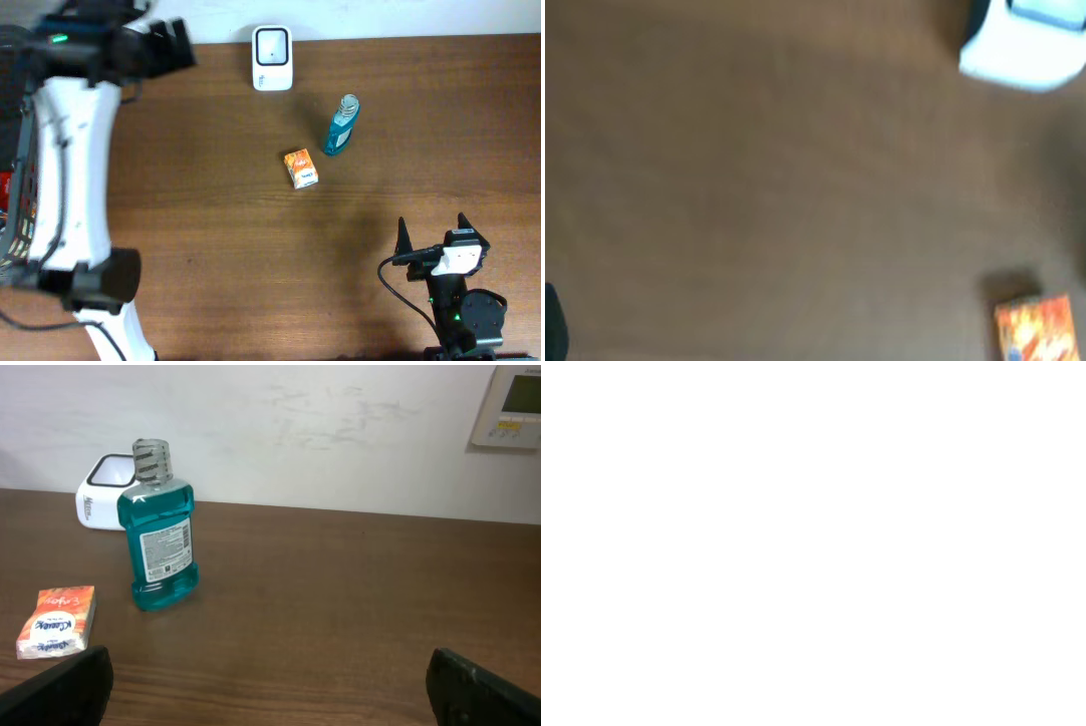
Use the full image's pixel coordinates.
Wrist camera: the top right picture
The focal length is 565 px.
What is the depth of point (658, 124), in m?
0.416
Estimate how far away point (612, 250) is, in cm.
39.4
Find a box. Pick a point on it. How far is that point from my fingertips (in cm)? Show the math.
Where the fingertips would meet: at (841, 311), depth ≈ 9.5 cm
Box: at (1041, 349), depth ≈ 41.5 cm
Ahead = object depth - fingertip depth = 41.5 - 9.5 = 32.0 cm
Right of the fingertips ≈ 14.5 cm
Down from the fingertips ≈ 14.2 cm
Straight-line distance = √(ahead² + right² + down²) = √(32.0² + 14.5² + 14.2²) = 37.9 cm
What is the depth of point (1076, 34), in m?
0.428
